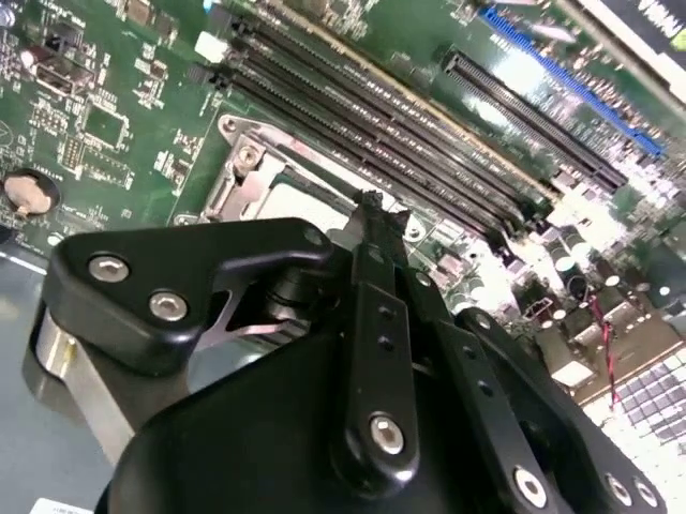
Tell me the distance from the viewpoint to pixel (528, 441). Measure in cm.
Approx. 9.1 centimeters.
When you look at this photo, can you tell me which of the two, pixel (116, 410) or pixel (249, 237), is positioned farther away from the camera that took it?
Pixel (249, 237).
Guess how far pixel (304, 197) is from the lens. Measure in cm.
Approx. 18.2 centimeters.
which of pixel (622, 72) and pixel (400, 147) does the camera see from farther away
Pixel (400, 147).
